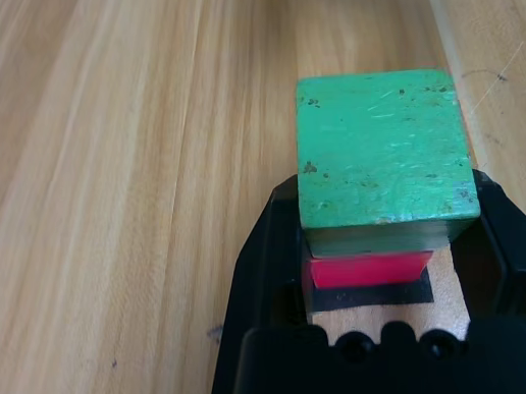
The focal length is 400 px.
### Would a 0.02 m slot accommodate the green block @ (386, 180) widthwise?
no

